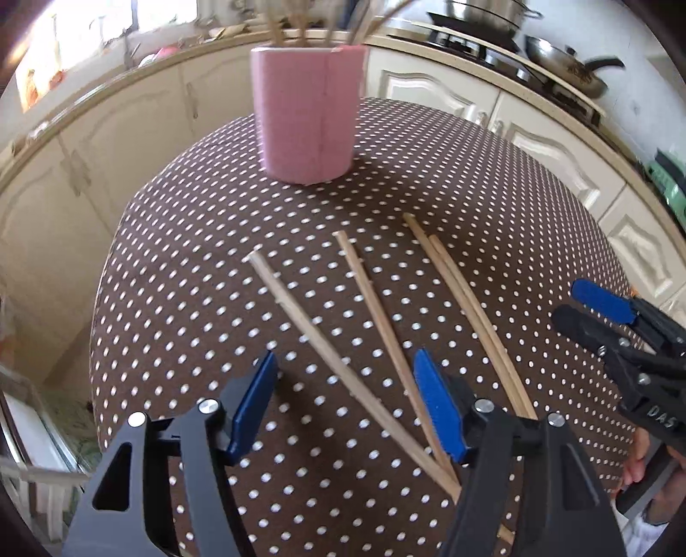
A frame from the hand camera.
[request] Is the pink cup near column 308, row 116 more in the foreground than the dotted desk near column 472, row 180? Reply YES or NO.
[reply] YES
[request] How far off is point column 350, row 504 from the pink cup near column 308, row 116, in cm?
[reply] Roughly 22.0 cm.
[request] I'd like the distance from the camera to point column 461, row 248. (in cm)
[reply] Close to 17.0 cm.
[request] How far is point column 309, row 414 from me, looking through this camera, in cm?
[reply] Roughly 10.8 cm from the viewpoint.
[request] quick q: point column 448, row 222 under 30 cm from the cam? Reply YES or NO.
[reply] YES
